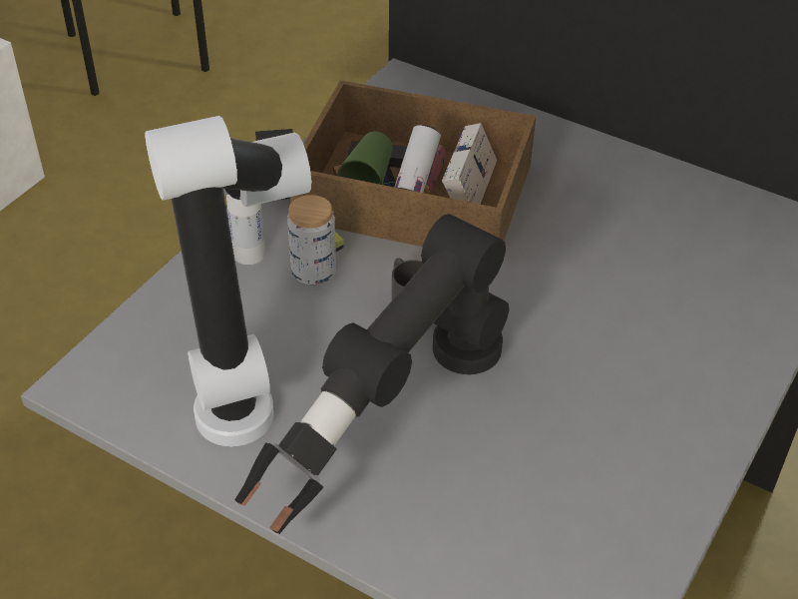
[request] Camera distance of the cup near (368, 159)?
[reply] The depth is 7.3 ft.
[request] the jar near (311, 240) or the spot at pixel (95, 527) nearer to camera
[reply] Pretty sure it's the jar near (311, 240).
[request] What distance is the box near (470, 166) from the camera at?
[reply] Somewhere near 7.5 ft.
